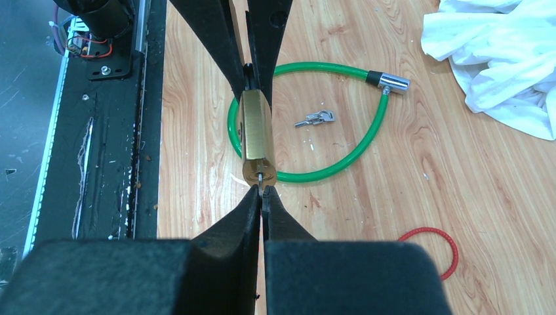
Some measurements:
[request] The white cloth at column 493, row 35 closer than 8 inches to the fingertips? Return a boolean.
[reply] false
